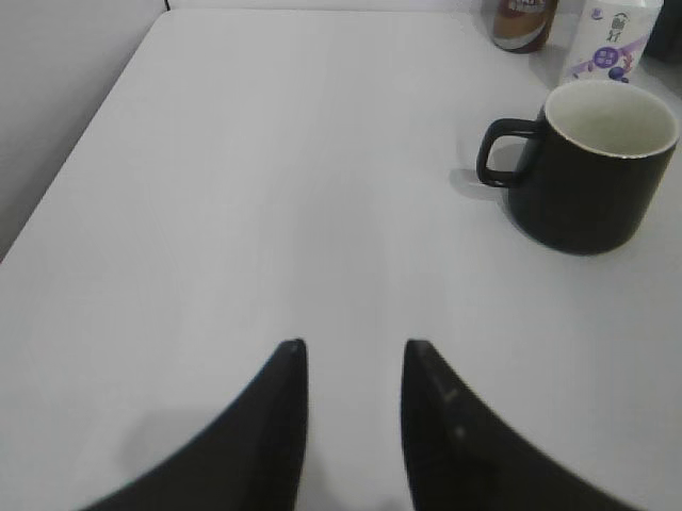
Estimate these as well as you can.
**In the unaltered camera image, is the handle to the right or left of the gripper?**
right

**Which way must the camera pan, right or left, for the handle to leave the frame without ever passing the middle?**
left

